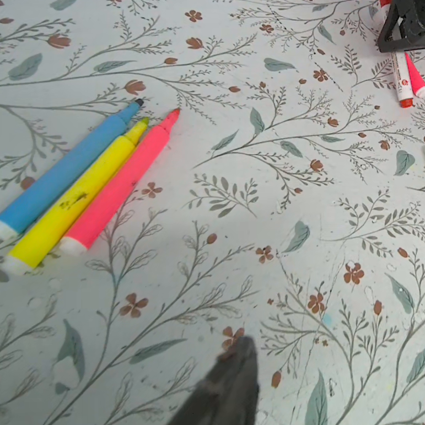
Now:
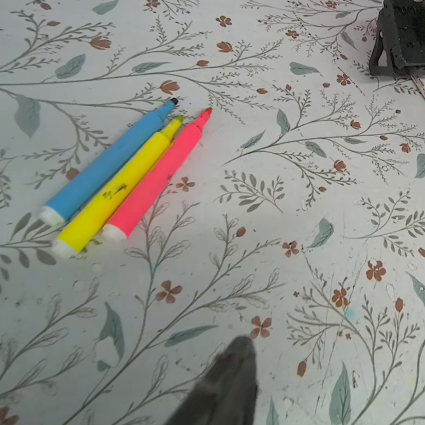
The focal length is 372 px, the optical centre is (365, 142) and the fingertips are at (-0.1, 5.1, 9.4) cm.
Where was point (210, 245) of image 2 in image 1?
[178, 253]
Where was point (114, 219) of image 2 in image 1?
[73, 230]
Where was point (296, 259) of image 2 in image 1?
[271, 265]
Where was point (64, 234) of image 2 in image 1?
[17, 249]
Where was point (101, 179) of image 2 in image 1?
[59, 188]
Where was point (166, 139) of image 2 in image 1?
[130, 143]
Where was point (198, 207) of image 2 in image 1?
[166, 214]
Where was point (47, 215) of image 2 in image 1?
out of view
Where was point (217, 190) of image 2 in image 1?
[186, 195]
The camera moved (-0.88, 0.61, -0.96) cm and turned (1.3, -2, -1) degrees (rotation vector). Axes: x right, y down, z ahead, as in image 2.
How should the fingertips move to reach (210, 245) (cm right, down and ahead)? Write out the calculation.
Match in image 1: (178, 253)
Lens distortion: small
Without the rotation = (178, 253) rotated by (-1.3, 2, 1) degrees = (191, 257)
Disparity in x = 191 - 210 = -19 px
Pixels from centre = 191 - 365 = -174 px
Depth = (focal length * move right - pixels from centre * move ahead) / disparity = (372 * (-0.88) - (-174) * (-0.96)) / (-19) = (-327.36 - 167.04) / (-19) = -494.4 / (-19) = 26.0 cm
Right of the camera ≈ -10.8 cm
Down from the camera ≈ 6.7 cm
Offset = (right, down, depth) - fingertips = (-10.8, 6.7, 26.0) - (-0.1, 5.1, 9.4) = (-10.7, 1.6, 16.6) cm
Between the fingers? no
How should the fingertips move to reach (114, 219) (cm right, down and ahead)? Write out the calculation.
Match in image 1: (73, 230)
Lens distortion: small
Without the rotation = (73, 230) rotated by (-1.3, 2, 1) degrees = (90, 232)
Disparity in x = 90 - 114 = -24 px
Pixels from centre = 90 - 365 = -275 px
Depth = (focal length * move right - pixels from centre * move ahead) / disparity = (372 * (-0.88) - (-275) * (-0.96)) / (-24) = (-327.36 - 264) / (-24) = -591.36 / (-24) = 24.6 cm
Right of the camera ≈ -16.5 cm
Down from the camera ≈ 4.8 cm
Offset = (right, down, depth) - fingertips = (-16.5, 4.8, 24.6) - (-0.1, 5.1, 9.4) = (-16.4, -0.3, 15.2) cm
Between the fingers? no
